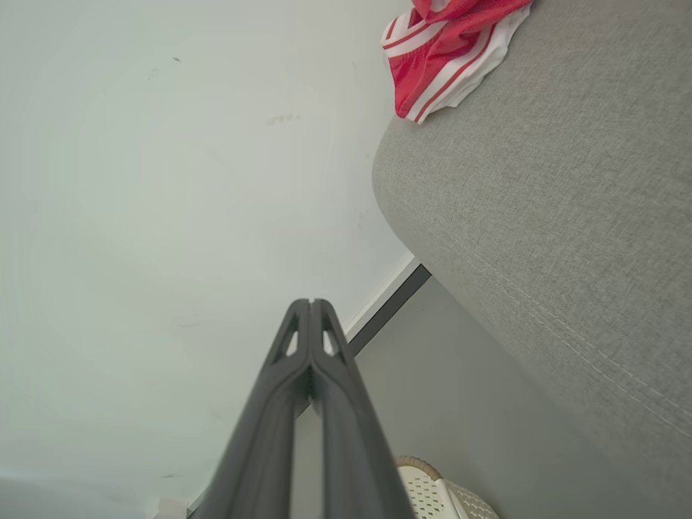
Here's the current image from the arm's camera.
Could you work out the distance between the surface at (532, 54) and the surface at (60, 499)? around 1335 millimeters
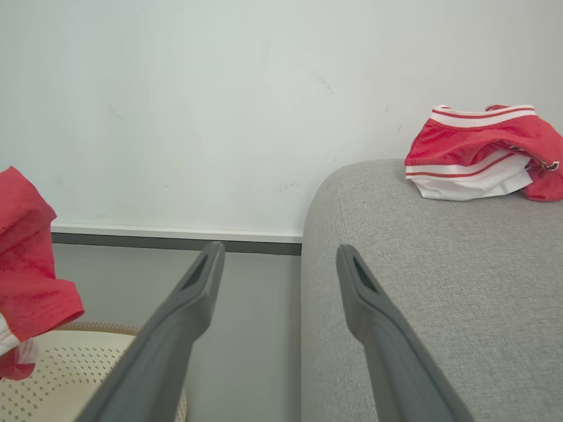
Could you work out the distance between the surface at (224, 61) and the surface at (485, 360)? around 580 millimeters
